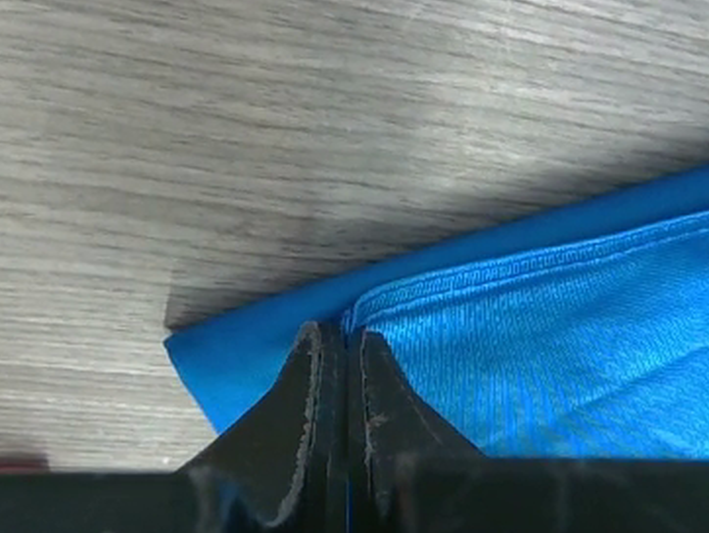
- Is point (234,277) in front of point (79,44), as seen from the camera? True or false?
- false
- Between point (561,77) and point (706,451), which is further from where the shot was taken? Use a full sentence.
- Between point (706,451) and point (561,77), the more distant from the lens is point (706,451).
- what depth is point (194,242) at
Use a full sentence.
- From where the picture was taken, point (194,242) is about 5.9 inches away.
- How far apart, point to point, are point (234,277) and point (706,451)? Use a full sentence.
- The Euclidean distance from point (234,277) to point (706,451) measures 5.7 inches.
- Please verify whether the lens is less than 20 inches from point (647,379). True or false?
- true
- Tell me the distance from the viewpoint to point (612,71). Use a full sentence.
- Point (612,71) has a depth from the camera of 5.6 inches.
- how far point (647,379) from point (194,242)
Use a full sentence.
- The actual distance between point (647,379) and point (194,242) is close to 4.8 inches.
